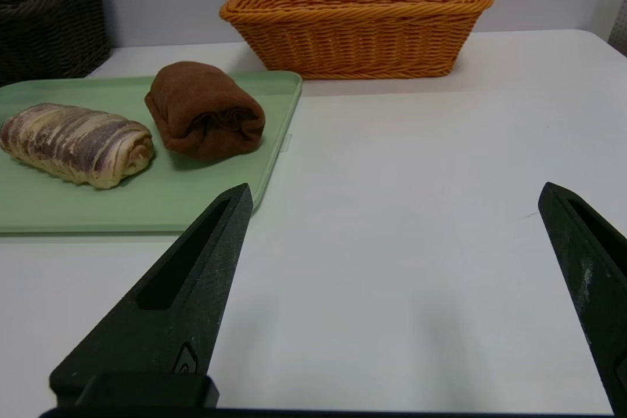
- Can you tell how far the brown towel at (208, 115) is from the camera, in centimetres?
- Depth: 30.7 centimetres.
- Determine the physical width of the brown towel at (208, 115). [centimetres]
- roughly 11.3 centimetres
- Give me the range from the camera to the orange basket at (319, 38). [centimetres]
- Approximately 41.1 centimetres.
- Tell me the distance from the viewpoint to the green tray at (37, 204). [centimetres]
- It's roughly 30.3 centimetres from the lens.
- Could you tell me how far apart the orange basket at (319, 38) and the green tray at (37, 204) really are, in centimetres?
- roughly 30.4 centimetres
